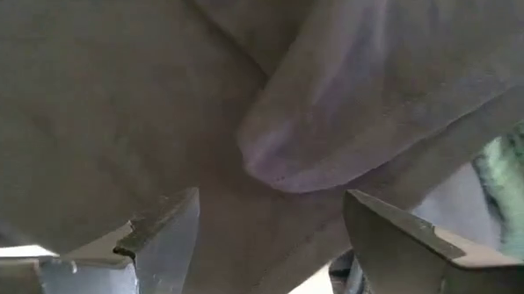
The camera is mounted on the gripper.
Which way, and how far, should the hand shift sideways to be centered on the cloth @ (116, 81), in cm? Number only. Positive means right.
-7.1
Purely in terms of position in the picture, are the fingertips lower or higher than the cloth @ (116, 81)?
lower
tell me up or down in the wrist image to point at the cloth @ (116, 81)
up
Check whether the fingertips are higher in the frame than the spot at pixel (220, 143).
no
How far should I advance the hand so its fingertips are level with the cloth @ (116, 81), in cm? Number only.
4.2
